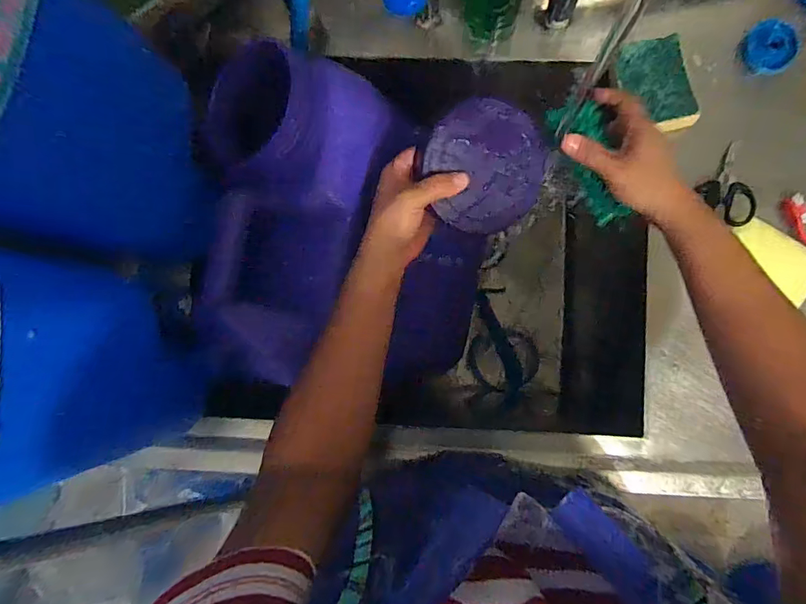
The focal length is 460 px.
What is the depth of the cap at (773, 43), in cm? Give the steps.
Opposite edges: (738, 46), (799, 46)
Real size ≈ 6.8 cm
Size in the image = 799 − 738 = 61 px
Depth = focal length × real size / size in the image = 460 × 6.8 / 61 = 51.3 cm
